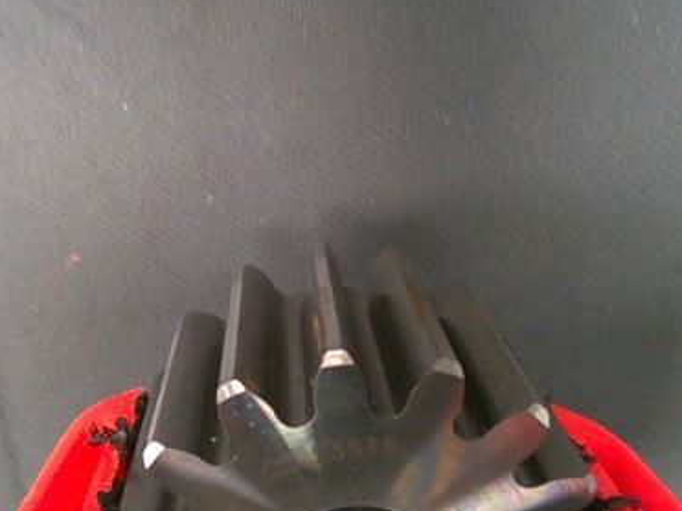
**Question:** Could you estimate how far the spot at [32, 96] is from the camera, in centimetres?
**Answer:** about 10.1 cm

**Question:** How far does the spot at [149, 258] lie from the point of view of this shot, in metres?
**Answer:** about 0.112 m

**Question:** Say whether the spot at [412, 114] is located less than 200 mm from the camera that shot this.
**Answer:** yes

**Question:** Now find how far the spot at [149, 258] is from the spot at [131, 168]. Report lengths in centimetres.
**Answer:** about 1.5 cm

